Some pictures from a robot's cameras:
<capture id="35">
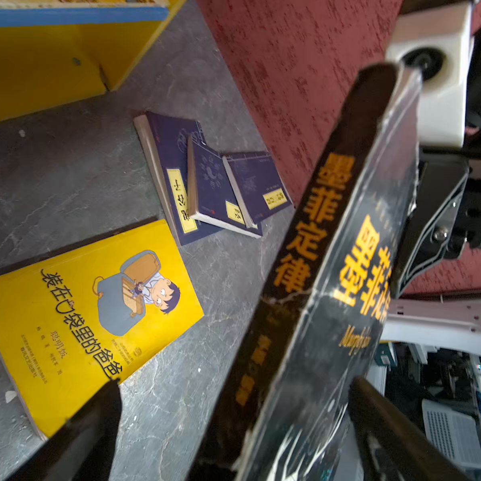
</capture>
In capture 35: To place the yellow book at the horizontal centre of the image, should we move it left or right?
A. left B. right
B
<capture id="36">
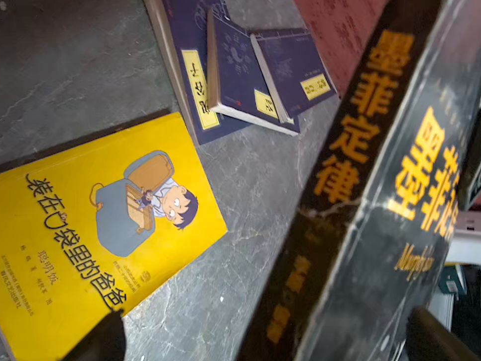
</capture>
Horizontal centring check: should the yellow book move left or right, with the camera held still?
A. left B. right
B
